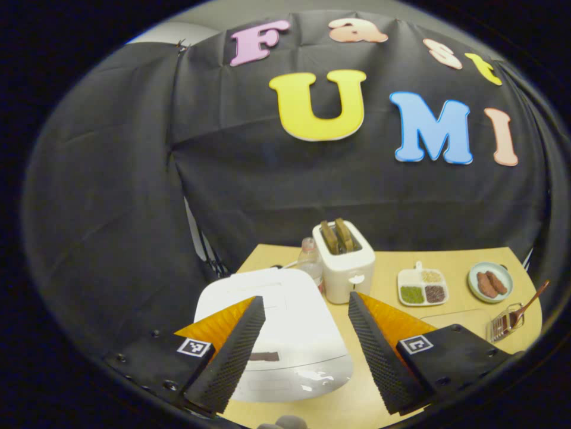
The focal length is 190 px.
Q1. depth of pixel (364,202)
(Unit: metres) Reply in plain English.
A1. The distance between the lens and pixel (364,202) is 0.669 m.

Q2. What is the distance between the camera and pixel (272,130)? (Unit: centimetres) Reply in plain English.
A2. From the viewpoint of this photo, pixel (272,130) is 63.0 cm away.

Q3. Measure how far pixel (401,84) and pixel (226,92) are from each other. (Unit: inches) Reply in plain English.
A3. The straight-line distance between pixel (401,84) and pixel (226,92) is 26.4 in.

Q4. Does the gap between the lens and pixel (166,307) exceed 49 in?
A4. Nope.

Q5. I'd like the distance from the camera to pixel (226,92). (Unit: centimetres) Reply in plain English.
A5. Measured from the camera, pixel (226,92) is 59.2 cm away.

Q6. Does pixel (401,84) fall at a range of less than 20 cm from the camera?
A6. Nope.

